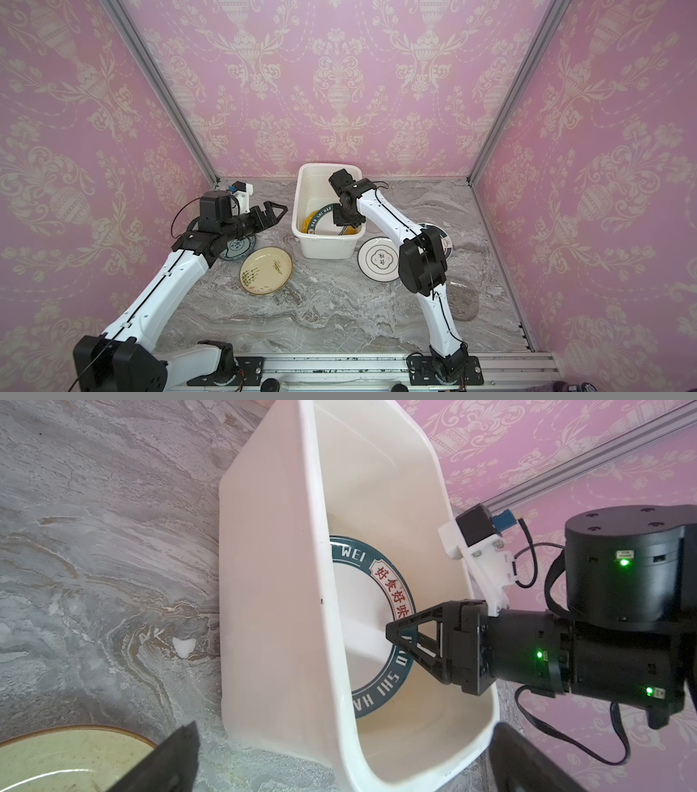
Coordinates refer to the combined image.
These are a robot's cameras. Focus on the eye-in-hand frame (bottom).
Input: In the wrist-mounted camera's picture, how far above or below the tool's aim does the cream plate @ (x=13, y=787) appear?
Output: down by 12.1 cm
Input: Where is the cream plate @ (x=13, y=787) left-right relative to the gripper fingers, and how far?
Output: left by 21.6 cm
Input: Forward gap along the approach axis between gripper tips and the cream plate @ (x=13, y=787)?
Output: 5.7 cm
